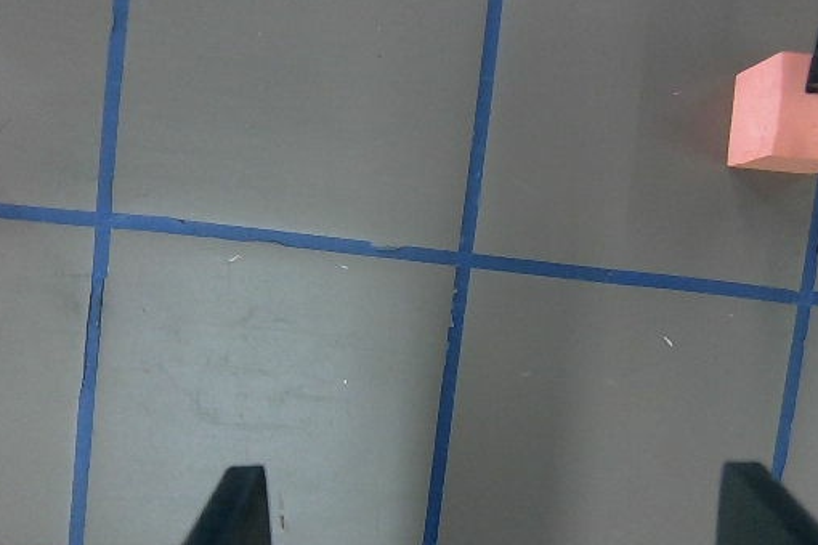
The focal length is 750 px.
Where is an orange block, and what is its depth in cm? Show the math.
Position in the image: (789, 129)
Edges: (794, 172), (803, 52)
Span in the image = sqrt((803 - 794)^2 + (172 - 52)^2) = 120 px
Physical span: about 7.5 cm
Depth = focal length * physical span / span in the image = 750 * 7.5 / 120 = 46.9 cm
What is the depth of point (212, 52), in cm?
48.8
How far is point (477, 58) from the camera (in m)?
0.496
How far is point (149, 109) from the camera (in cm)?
48.9
